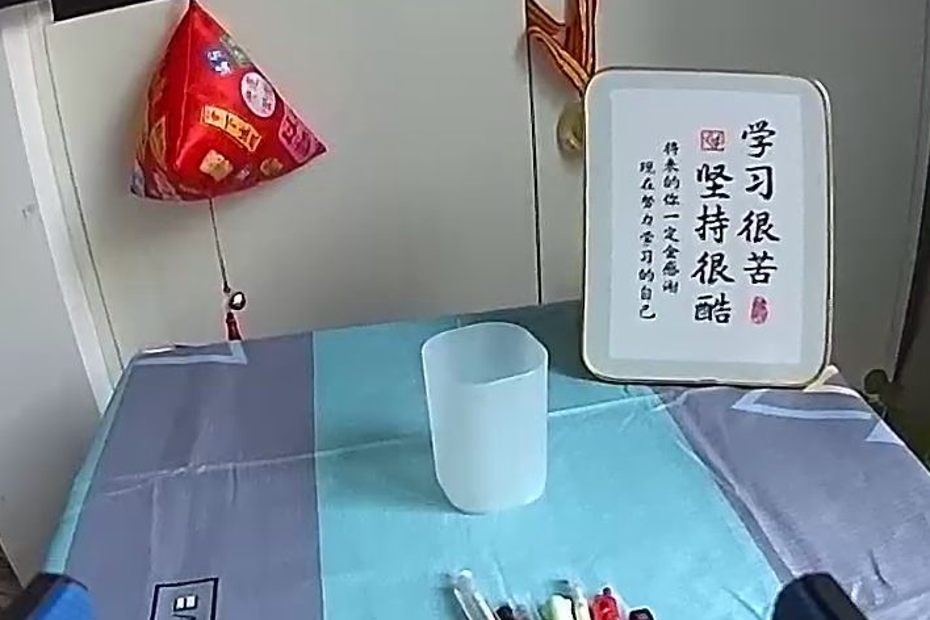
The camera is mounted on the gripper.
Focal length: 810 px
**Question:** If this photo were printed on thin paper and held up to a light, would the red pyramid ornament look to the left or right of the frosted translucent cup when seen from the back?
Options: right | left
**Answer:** right

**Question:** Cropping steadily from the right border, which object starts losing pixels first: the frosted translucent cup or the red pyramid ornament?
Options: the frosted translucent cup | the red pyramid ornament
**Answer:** the frosted translucent cup

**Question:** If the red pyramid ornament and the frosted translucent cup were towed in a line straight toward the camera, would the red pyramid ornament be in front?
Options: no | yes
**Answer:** no

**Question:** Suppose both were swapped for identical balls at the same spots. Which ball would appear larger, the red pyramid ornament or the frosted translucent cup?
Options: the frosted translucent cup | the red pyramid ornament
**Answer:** the frosted translucent cup

